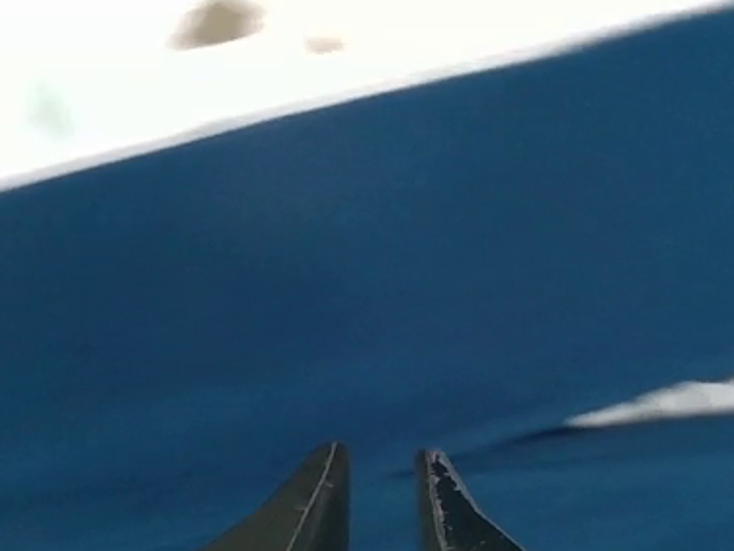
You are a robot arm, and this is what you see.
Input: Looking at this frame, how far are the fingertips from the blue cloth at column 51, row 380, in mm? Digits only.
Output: 94
